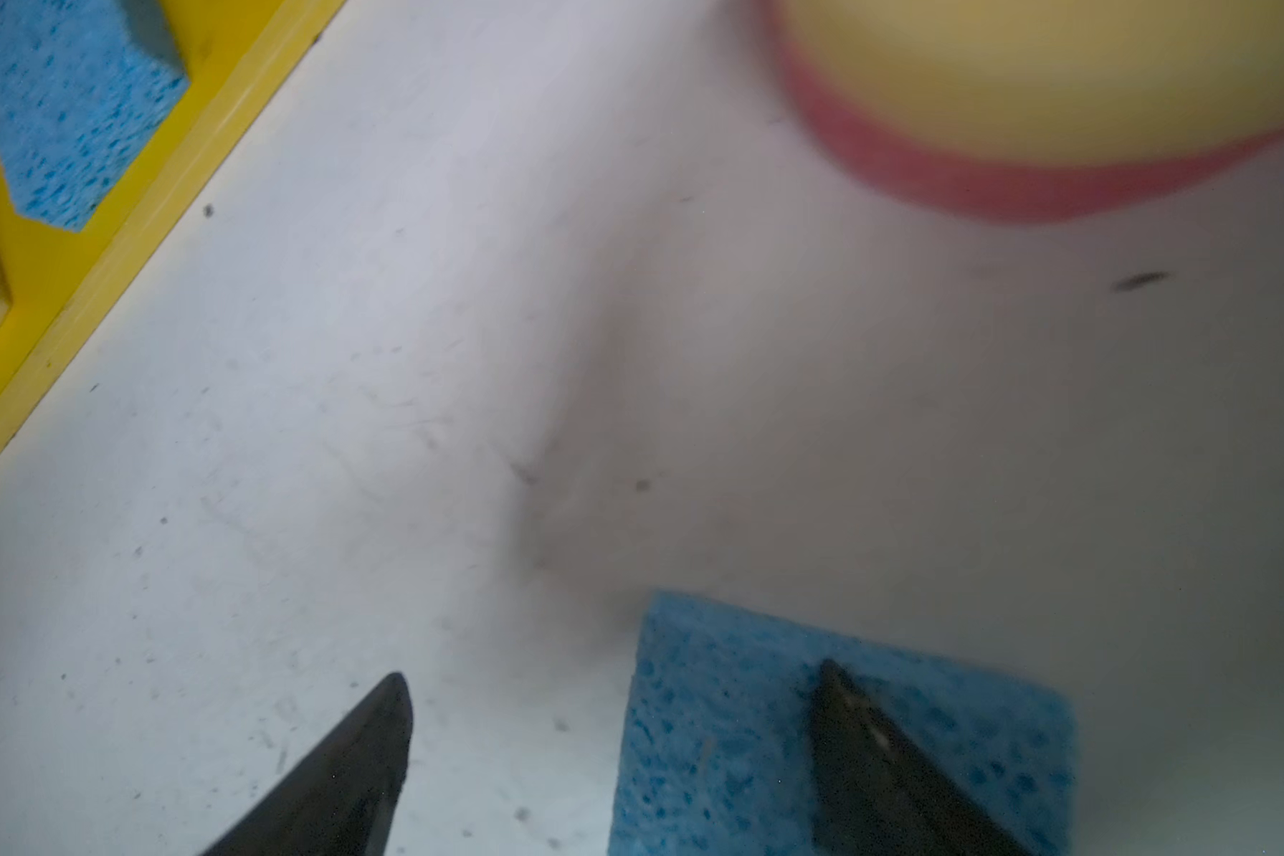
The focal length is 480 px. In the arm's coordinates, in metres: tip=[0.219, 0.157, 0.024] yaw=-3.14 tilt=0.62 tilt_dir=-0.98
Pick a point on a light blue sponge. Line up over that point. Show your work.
Light blue sponge: at (745, 740)
Spot straight below the gripper: (624, 680)
Gap right in the image ≈ 0.025 m
Gap up in the image ≈ -0.006 m
Image right, in the arm's axes = (cos(yaw), sin(yaw)) = (cos(-3.14), sin(-3.14)) = (-1.000, -0.002)
Image up, in the arm's axes = (-sin(yaw), cos(yaw)) = (0.002, -1.000)
Move = gap right × image right + gap up × image up = 0.025 × (-1.000, -0.002) + (-0.006) × (0.002, -1.000) = (-0.025, 0.006) m
New position = tip + move = (0.219, 0.157) + (-0.025, 0.006) = (0.194, 0.163) m
Length of the move = √((-0.025)² + 0.006²) = 0.026 m
Lined up before moving (within 0.02 m)? 0.026 ≥ 0.02, so no
